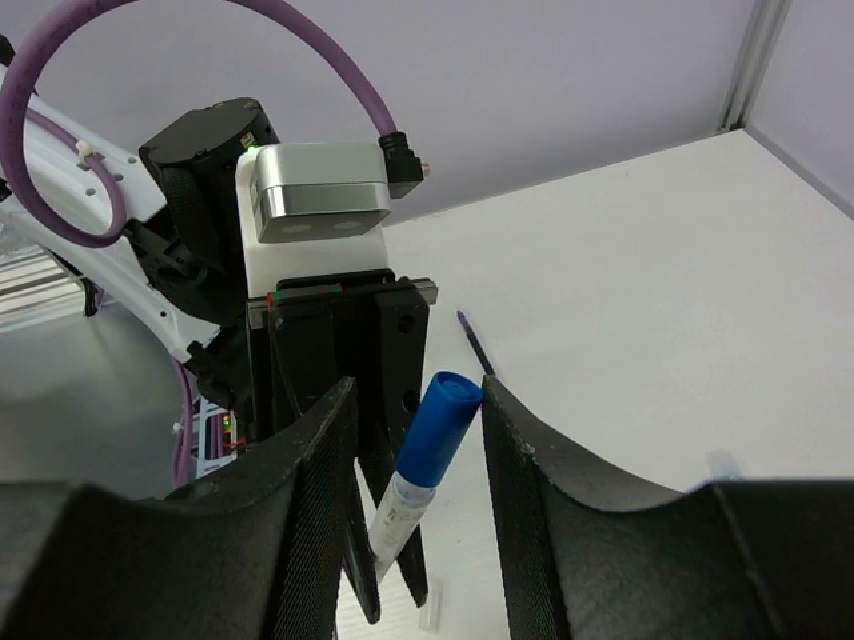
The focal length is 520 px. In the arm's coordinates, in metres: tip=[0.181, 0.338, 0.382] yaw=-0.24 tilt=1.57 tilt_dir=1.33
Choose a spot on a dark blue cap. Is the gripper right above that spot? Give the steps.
Dark blue cap: at (451, 400)
Going straight down, the gripper lands at: (480, 634)
Gap right in the image ≈ 0.011 m (as if seen from straight overhead; perspective puts the point's pixel left of the landing spot)
Gap up in the image ≈ -0.010 m (as if seen from straight overhead; perspective puts the point's pixel above the landing spot)
Image right, in the arm's axes = (cos(yaw), sin(yaw)) = (cos(-0.24), sin(-0.24)) = (0.971, -0.238)
Image up, in the arm's axes = (-sin(yaw), cos(yaw)) = (0.238, 0.971)
Move = gap right × image right + gap up × image up = 0.011 × (0.971, -0.238) + (-0.010) × (0.238, 0.971) = (0.008, -0.012) m
New position = tip + move = (0.181, 0.338) + (0.008, -0.012) = (0.189, 0.326) m
Length of the move = √(0.008² + (-0.012)²) = 0.014 m
Lined up (within 0.02 m)? 0.014 < 0.02, so yes
